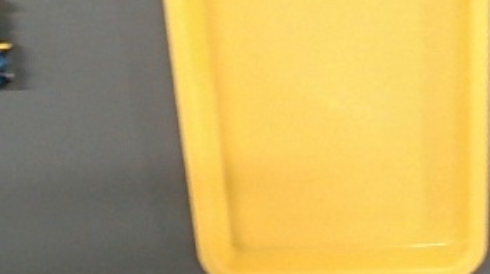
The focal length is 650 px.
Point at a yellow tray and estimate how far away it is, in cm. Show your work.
Position in the image: (329, 29)
Opposite edges: (177, 97), (489, 89)
Size in the image = √((489 − 177)² + (97 − 89)²) = 312 px
Real size ≈ 26.6 cm
Distance = focal length × real size ÷ size in the image = 650 × 26.6 ÷ 312 = 55.4 cm
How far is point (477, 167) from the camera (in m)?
0.58
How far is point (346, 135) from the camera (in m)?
0.60
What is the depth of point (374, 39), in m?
0.57
